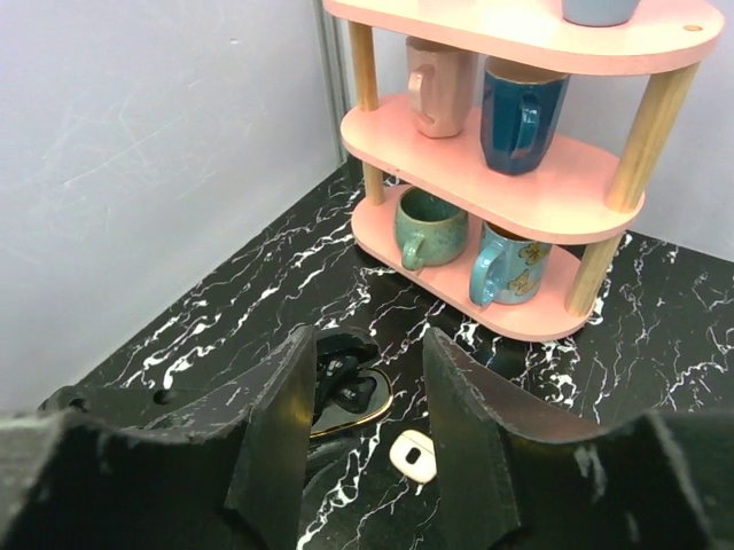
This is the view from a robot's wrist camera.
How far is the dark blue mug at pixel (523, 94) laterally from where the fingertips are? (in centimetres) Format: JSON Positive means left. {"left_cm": -14}
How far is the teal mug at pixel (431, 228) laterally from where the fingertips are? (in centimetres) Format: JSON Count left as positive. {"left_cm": -8}
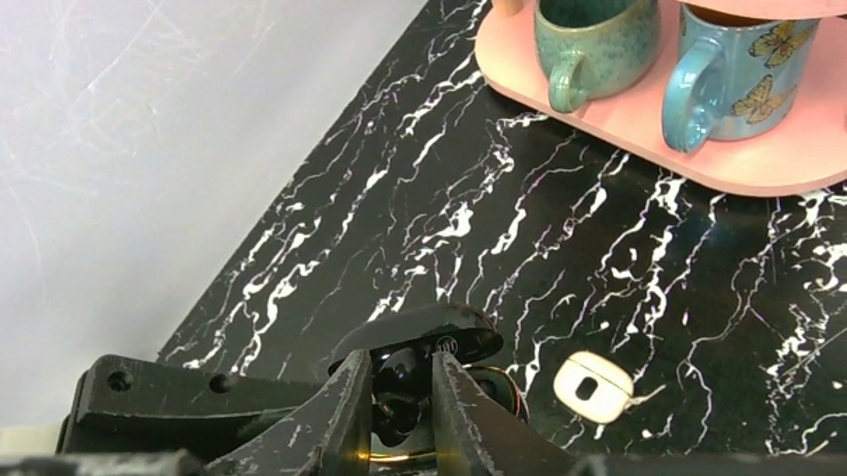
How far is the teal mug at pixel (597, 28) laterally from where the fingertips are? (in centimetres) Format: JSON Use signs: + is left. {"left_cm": -15}
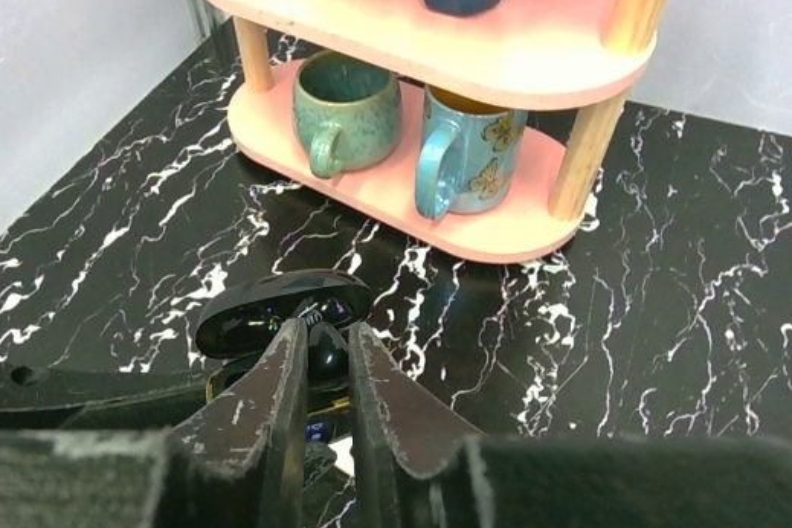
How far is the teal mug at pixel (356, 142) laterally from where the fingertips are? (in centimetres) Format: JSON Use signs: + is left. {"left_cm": -2}
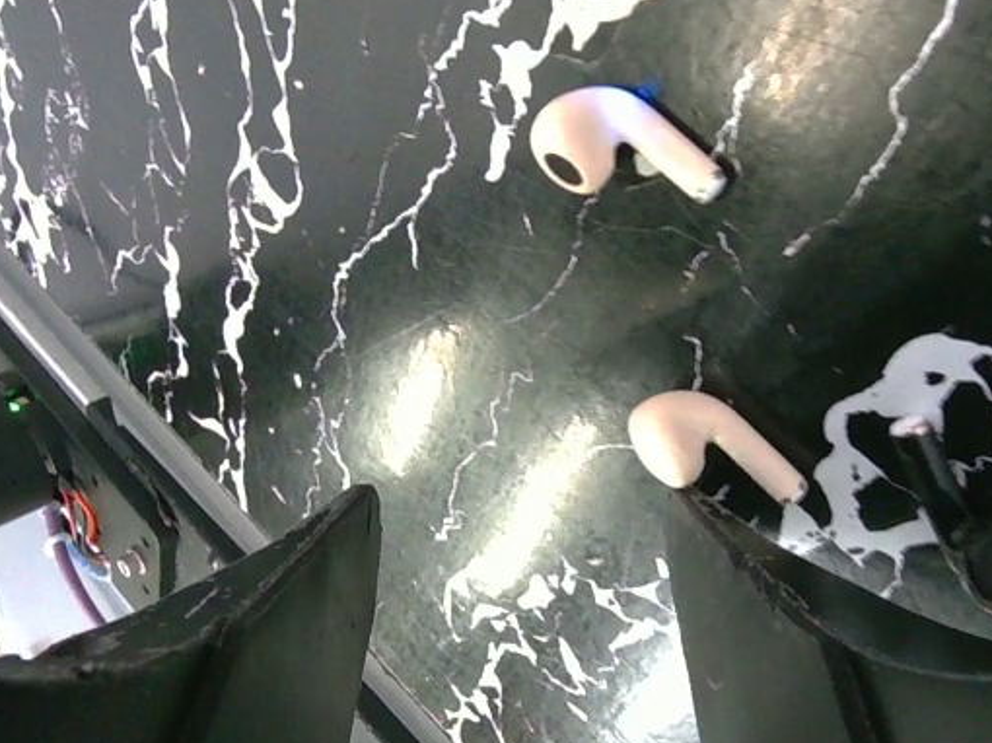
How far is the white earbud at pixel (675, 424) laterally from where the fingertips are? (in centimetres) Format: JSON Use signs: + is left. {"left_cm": -3}
